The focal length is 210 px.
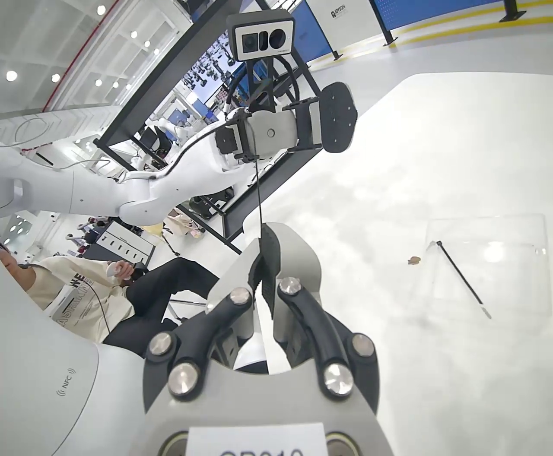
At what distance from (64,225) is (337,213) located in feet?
14.039

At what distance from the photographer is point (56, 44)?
2801mm

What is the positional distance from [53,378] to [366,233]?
0.488 m

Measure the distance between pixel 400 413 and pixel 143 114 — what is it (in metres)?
1.002

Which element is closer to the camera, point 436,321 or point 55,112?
point 436,321

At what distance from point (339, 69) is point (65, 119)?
15.019ft

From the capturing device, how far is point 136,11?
10.052ft

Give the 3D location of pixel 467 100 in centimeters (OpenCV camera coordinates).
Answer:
(34.3, -21.2, 32.6)

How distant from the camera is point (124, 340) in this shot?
29.20 inches

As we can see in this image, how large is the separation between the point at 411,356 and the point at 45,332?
18.57 inches

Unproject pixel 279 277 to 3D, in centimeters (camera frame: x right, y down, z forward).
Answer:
(0.4, 2.2, 8.6)

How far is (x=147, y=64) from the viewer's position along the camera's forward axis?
13.727 feet

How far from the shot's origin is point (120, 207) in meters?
0.417

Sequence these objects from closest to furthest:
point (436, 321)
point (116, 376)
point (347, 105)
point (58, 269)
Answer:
point (347, 105), point (436, 321), point (116, 376), point (58, 269)

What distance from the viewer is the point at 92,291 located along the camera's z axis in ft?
2.686

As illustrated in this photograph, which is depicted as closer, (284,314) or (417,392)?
(284,314)

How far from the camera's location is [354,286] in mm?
281

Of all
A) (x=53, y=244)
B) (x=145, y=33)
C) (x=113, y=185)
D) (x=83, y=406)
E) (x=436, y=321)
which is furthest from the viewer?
(x=145, y=33)

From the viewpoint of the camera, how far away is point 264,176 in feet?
3.448

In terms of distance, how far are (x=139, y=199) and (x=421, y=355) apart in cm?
49.8

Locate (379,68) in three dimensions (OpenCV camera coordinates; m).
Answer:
(1.041, -1.466, 1.855)

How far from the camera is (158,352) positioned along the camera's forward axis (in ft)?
0.205
